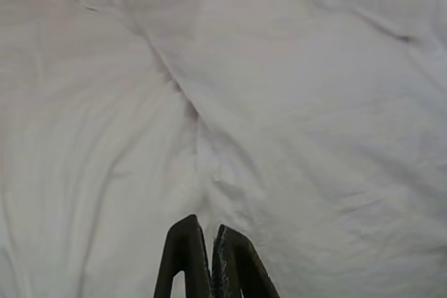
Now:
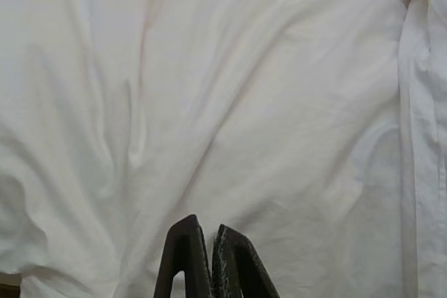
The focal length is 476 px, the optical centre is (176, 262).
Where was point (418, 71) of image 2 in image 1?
[214, 181]
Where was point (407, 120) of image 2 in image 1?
[217, 217]
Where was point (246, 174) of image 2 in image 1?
[116, 293]
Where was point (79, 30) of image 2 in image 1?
out of view
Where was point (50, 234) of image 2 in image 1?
out of view
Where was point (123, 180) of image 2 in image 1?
out of view
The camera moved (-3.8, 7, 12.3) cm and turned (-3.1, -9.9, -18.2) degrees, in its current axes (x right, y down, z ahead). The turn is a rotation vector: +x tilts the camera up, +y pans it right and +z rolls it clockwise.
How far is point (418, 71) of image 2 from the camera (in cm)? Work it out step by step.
Match in image 1: (214, 181)
Lens distortion: small
With the camera's turn undone = (214, 181) rotated by (3.1, 9.9, 18.2) degrees = (327, 181)
Parallax in y = 181 - 71 = 110 px
Pixels from centre = 181 - 262 = -81 px
Depth = (focal length · move down - pixels from centre · move ahead) / parallax = (476 · 7 - (-81) · 12.3) / 110 = (3332 - (-996.3)) / 110 = 4328.3 / 110 = 39.3 cm
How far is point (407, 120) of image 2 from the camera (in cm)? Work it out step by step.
Match in image 1: (217, 217)
Lens distortion: small
With the camera's turn undone = (217, 217) rotated by (3.1, 9.9, 18.2) degrees = (318, 218)
Parallax in y = 218 - 120 = 98 px
Pixels from centre = 218 - 262 = -44 px
Depth = (focal length · move down - pixels from centre · move ahead) / parallax = (476 · 7 - (-44) · 12.3) / 98 = (3332 - (-541.2)) / 98 = 3873.2 / 98 = 39.5 cm
